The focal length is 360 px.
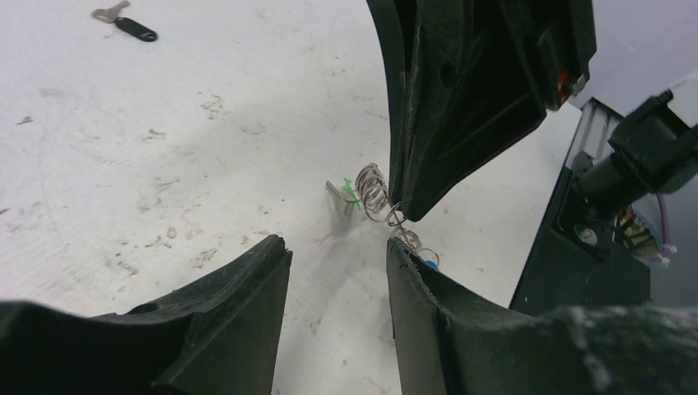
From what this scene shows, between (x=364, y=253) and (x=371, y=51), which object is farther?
(x=371, y=51)

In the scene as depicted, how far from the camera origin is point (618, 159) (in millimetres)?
416

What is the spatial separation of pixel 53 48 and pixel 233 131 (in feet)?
0.64

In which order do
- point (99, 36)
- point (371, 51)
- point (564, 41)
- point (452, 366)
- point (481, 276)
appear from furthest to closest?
point (371, 51) → point (99, 36) → point (481, 276) → point (564, 41) → point (452, 366)

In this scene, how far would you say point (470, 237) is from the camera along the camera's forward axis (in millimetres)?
369

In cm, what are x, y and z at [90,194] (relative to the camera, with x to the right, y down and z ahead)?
(-19.8, -0.6, 27.2)

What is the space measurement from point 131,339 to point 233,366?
42 mm

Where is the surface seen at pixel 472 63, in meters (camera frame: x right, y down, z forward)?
(0.045, -0.050, 0.128)

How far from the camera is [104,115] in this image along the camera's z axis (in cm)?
31.9

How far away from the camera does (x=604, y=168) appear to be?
0.43 metres

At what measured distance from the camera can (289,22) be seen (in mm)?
508

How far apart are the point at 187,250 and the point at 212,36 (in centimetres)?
29.5

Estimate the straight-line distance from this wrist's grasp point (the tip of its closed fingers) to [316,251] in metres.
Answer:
0.16

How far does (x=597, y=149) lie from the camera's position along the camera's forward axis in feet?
1.85

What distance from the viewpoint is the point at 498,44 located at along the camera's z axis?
12.9 cm

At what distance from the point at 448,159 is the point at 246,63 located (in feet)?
1.12

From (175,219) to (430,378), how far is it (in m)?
0.26

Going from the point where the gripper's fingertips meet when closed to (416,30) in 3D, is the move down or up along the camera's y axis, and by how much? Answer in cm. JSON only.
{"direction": "up", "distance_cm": 8.1}

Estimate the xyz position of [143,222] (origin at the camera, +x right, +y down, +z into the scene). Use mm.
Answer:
(-157, 16, 272)

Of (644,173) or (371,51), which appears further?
(371,51)

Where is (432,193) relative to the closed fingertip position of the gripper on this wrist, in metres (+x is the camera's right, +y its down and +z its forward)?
(0.046, -0.021, 0.023)

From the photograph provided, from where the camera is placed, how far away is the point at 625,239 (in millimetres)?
447

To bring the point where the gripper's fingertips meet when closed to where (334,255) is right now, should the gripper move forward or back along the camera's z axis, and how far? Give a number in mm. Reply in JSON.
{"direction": "forward", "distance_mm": 157}

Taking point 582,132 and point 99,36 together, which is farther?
point 582,132

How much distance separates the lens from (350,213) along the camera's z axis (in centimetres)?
33.8

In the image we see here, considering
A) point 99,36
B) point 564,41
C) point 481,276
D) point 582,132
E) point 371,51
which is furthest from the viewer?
point 582,132

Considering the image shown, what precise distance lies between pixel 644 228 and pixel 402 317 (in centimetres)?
54.1
